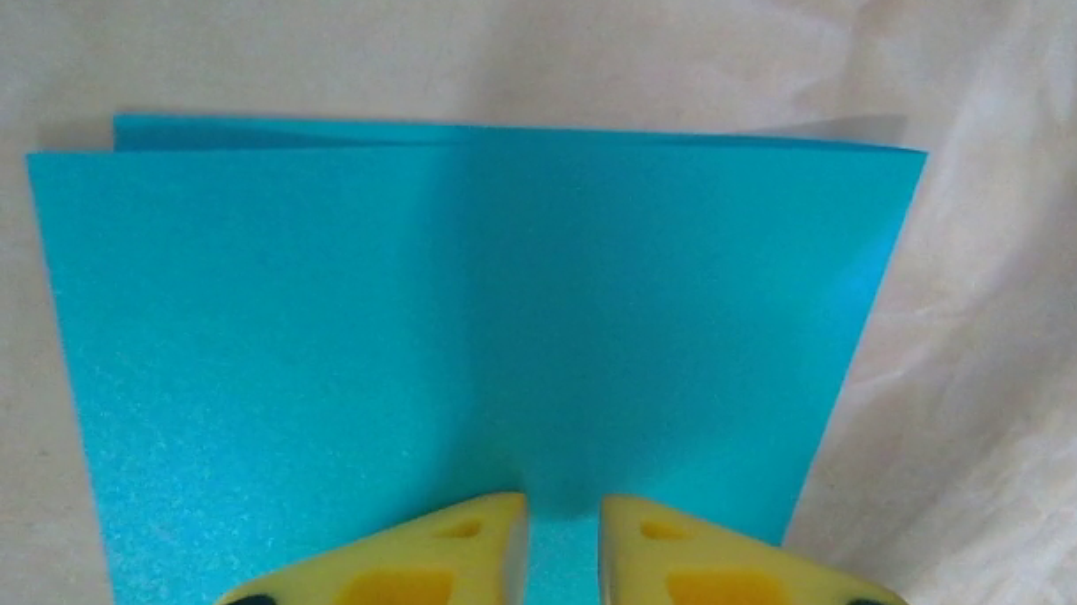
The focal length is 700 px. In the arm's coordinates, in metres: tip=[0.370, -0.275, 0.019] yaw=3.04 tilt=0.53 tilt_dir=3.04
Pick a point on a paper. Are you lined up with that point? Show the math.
Paper: at (324, 345)
Where the gripper would land: (553, 517)
Offset right in the picture ≈ -0.026 m
Offset up in the picture ≈ 0.036 m
Picture right, in the arm's axes = (cos(yaw), sin(yaw)) = (cos(3.04), sin(3.04)) = (-0.995, 0.101)
Picture up, in the arm's axes = (-sin(yaw), cos(yaw)) = (-0.101, -0.995)
Move = offset right × picture right + offset up × picture up = -0.026 × (-0.995, 0.101) + 0.036 × (-0.101, -0.995) = (0.022, -0.038) m
Goal = tip + move = (0.370, -0.275) + (0.022, -0.038) = (0.392, -0.313) m
Distance to move = √(0.022² + (-0.038)²) = 0.044 m
Lined up (within 0.02 m)? 0.044 ≥ 0.02, so no
